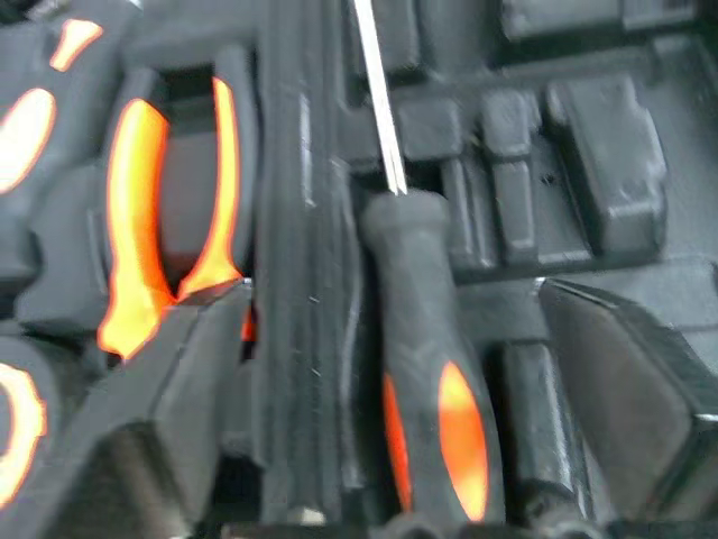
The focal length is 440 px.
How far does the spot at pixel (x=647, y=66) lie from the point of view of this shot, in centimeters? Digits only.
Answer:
13.3
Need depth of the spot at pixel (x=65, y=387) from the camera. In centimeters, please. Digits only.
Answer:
11.7
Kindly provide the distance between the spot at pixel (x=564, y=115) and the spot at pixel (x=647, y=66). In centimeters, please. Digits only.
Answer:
3.9
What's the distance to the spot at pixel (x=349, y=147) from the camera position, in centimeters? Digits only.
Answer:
12.8
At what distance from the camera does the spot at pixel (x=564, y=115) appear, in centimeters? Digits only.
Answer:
12.1
